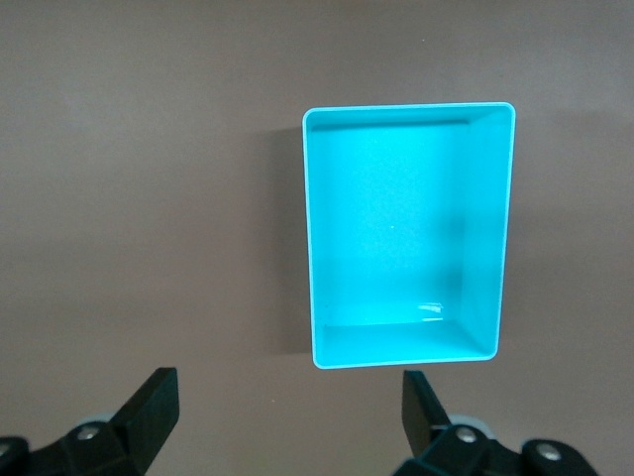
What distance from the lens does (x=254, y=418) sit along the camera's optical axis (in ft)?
1.996

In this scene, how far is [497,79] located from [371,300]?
1.148 ft

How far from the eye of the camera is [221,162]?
0.521 meters

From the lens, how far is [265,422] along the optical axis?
611 mm

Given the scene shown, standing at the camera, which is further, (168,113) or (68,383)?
(68,383)

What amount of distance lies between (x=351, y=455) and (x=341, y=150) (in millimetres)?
491

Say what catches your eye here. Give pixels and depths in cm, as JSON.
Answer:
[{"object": "bin", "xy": [406, 232], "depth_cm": 54.9}]

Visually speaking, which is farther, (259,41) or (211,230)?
(211,230)

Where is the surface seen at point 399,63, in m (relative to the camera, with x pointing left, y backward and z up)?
(-0.105, -0.501, 0.230)

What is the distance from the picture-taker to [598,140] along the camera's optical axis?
0.530 meters

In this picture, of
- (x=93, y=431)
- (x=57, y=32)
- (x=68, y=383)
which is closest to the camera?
(x=93, y=431)

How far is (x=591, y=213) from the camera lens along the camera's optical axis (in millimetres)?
552

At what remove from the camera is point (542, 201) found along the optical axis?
0.547 m

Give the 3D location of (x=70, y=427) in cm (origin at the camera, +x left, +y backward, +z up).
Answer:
(39.4, -60.2, -29.9)

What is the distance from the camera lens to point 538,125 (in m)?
0.523

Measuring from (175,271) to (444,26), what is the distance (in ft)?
1.618

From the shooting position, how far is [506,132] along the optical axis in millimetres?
433

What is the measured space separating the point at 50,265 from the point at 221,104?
33.7 cm
